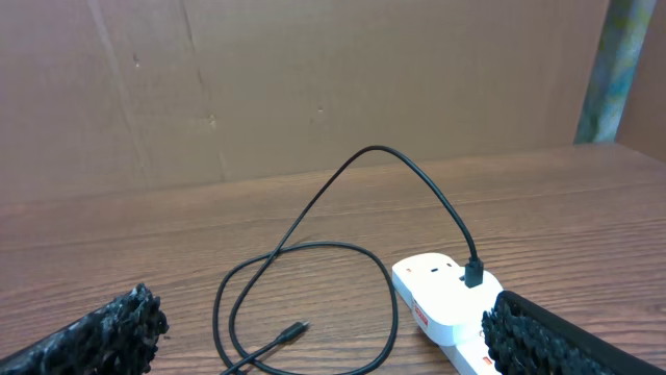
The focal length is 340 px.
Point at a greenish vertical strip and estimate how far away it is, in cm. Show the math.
Pixel: (620, 50)
Opposite edges: (595, 65), (632, 76)
Apparent span = √((632 - 595)² + (76 - 65)²) = 39 px
True span ≈ 6.7 cm
Depth = focal length × true span / apparent span = 340 × 6.7 / 39 = 58.4 cm
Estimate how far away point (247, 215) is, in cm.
51.7
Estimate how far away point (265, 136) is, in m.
0.62
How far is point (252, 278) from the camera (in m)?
0.38
